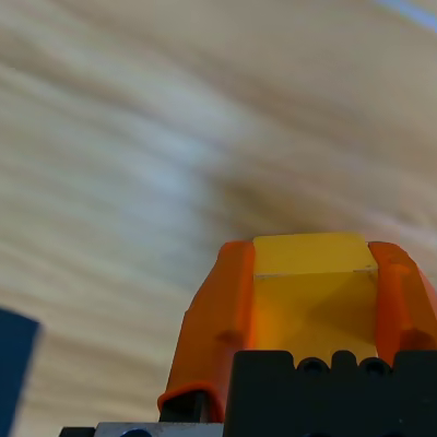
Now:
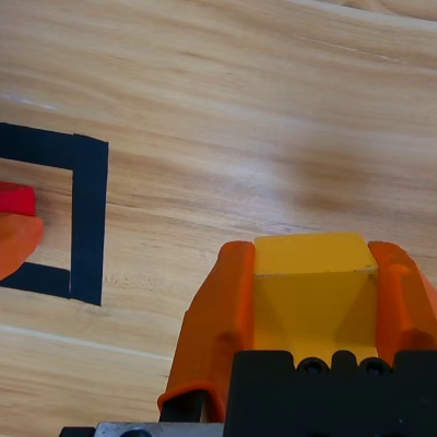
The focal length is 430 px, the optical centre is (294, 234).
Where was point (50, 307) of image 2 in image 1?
out of view
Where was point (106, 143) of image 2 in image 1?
[39, 322]
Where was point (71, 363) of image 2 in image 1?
out of view
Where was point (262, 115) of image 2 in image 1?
hidden
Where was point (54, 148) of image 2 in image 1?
out of view
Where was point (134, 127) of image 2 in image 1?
[86, 308]
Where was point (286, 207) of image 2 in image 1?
hidden
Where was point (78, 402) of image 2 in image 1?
out of view
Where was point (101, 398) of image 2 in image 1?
out of view
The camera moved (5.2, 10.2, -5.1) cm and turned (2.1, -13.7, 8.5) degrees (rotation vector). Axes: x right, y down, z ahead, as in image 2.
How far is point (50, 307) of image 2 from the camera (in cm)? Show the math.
In image 1: out of view, so can't triangulate
Depth by eye: about 26.8 cm
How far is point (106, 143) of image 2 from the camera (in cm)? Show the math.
In image 1: (39, 322)
Lens distortion: small
Without the rotation = (39, 322) rotated by (-2.1, 13.7, -8.5) degrees = (176, 355)
Disparity in y = 355 - 143 = 212 px
Pixels from centre = 355 - 234 = 121 px
Depth = (focal length * move down - pixels from centre * move ahead) / disparity = (430 * 10.2 - 121 * (-5.1)) / 212 = (4386 - (-617.1)) / 212 = 5003.1 / 212 = 23.6 cm
